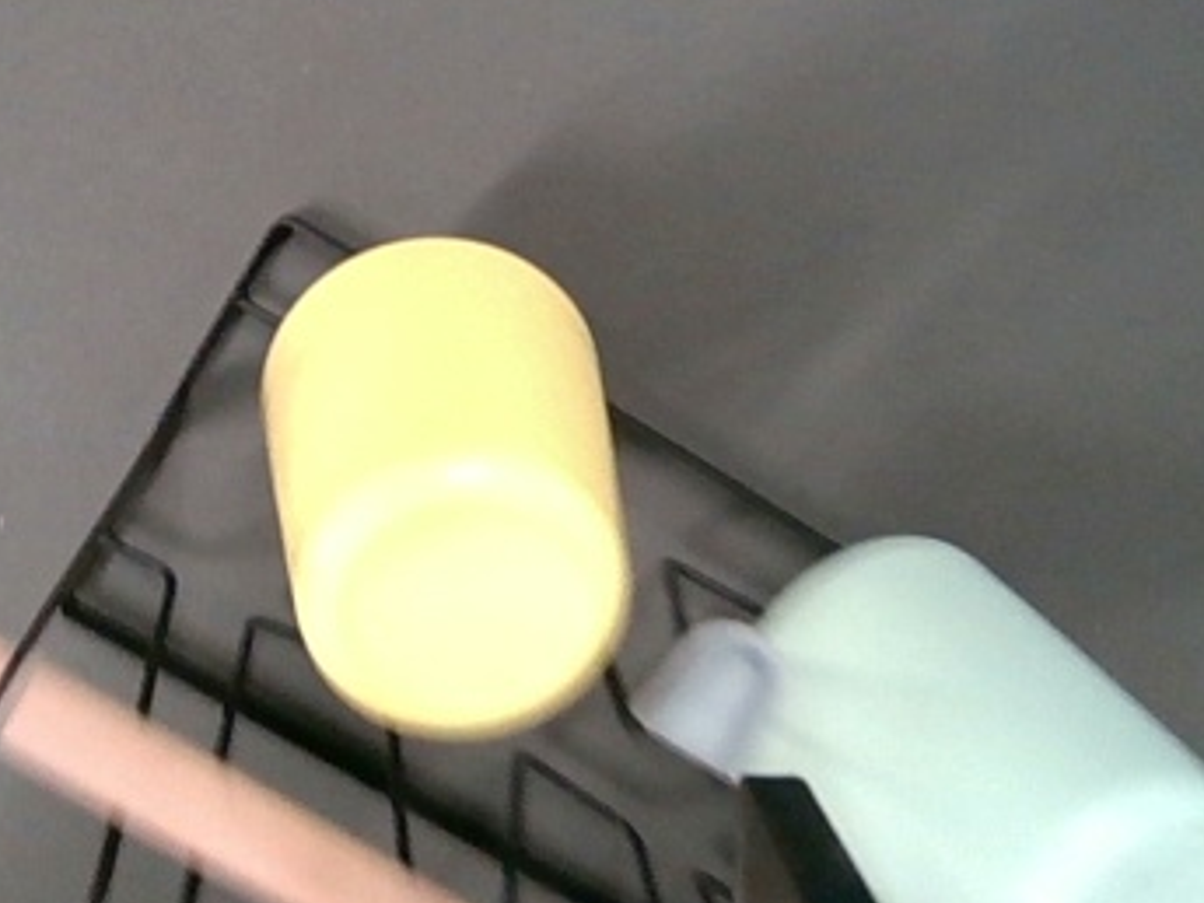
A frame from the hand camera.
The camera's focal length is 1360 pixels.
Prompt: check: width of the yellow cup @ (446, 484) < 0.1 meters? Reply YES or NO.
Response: YES

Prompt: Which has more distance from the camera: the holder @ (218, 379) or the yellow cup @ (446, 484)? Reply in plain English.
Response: Between the holder @ (218, 379) and the yellow cup @ (446, 484), the one that lies farther from the camera is the holder.

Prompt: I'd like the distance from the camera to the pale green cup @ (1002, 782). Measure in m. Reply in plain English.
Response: The pale green cup @ (1002, 782) has a depth from the camera of 0.240 meters.

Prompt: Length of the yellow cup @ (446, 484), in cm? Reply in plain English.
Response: The actual length of the yellow cup @ (446, 484) is close to 9.5 centimeters.

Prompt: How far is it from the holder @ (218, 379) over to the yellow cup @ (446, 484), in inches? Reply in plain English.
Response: The Euclidean distance from the holder @ (218, 379) to the yellow cup @ (446, 484) measures 6.5 inches.

